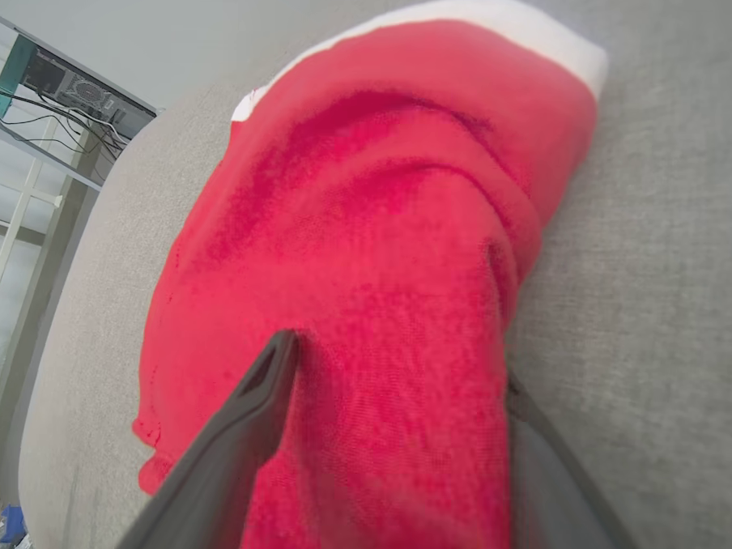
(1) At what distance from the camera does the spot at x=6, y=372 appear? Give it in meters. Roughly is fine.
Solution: ~1.65 meters
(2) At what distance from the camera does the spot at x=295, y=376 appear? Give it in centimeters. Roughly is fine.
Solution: ~10 centimeters
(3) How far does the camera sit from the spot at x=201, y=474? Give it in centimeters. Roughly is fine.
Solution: ~7 centimeters
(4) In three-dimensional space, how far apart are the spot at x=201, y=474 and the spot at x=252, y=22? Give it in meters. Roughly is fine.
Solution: ~0.71 meters
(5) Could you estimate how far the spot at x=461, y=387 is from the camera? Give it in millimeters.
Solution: ~75 millimeters
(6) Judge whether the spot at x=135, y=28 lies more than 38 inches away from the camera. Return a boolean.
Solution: false
